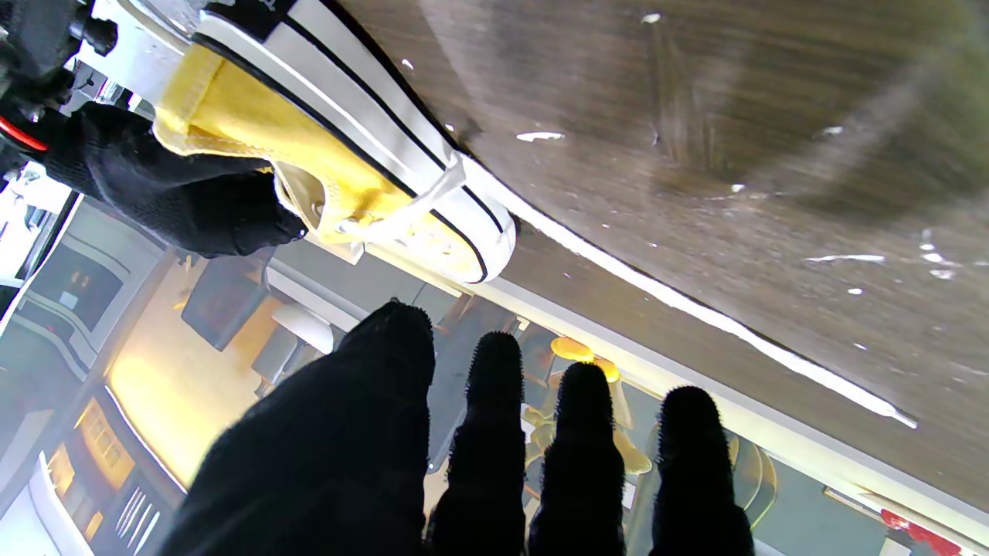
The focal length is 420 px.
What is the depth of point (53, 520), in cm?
75.5
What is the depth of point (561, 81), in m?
0.12
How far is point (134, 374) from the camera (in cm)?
77.9
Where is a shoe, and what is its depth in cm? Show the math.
Location: (375, 182)
Edges: (192, 39), (515, 235)
Span in pixels = sqrt((515 - 192)^2 + (235 - 39)^2) = 378 px
Actual span: about 17.3 cm
Depth = focal length * actual span / span in pixels = 420 * 17.3 / 378 = 19.2 cm
